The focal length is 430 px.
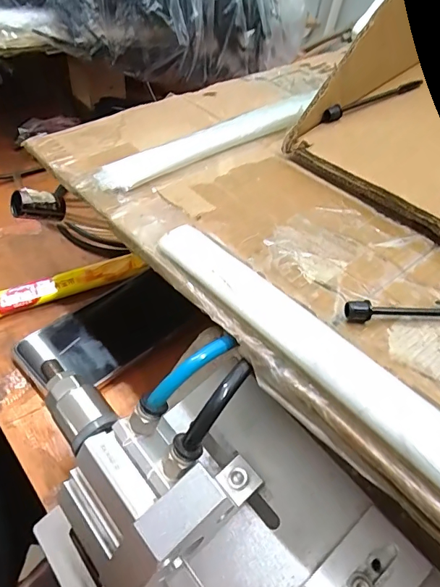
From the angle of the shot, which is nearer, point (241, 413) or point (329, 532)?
point (329, 532)

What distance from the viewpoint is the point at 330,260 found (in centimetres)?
25.8

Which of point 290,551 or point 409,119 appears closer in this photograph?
point 290,551

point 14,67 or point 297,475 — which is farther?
point 14,67

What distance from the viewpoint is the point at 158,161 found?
31.4cm

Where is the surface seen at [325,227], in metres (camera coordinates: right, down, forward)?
(0.070, -0.043, 0.281)

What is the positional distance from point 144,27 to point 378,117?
1.123 feet

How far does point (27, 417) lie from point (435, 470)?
27.0cm

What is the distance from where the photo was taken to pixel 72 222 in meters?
0.452

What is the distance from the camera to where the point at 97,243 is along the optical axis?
1.465 ft

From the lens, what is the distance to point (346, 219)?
0.949 feet

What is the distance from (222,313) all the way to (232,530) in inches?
4.78

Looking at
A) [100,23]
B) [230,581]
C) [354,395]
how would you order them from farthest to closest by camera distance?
[100,23] > [230,581] > [354,395]

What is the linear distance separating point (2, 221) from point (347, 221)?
0.365 m

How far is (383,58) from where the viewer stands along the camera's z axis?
1.182 ft

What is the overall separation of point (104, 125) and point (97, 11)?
0.740 ft

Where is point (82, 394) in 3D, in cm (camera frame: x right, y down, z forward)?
(-8.0, 5.8, 24.6)

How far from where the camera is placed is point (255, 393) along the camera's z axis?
0.266 m

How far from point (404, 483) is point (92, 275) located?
0.322 metres

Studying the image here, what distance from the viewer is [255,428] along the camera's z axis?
0.860ft

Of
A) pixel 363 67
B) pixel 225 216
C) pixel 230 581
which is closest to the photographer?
pixel 230 581

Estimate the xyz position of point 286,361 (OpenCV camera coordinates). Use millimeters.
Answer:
(32, 32, 202)

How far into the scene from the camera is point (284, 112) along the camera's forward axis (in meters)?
0.377
